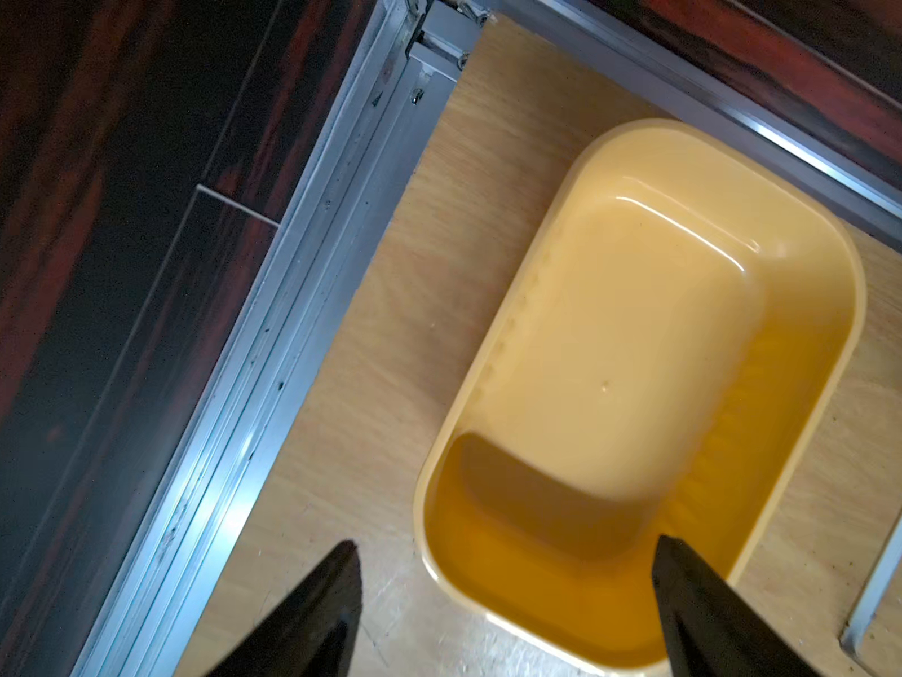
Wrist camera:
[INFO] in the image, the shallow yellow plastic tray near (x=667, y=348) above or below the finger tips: above
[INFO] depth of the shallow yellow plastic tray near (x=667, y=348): 256 mm
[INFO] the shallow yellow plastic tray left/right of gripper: right
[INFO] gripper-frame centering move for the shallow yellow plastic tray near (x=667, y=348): right 111 mm; down 31 mm
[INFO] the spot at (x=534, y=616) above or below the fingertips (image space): below
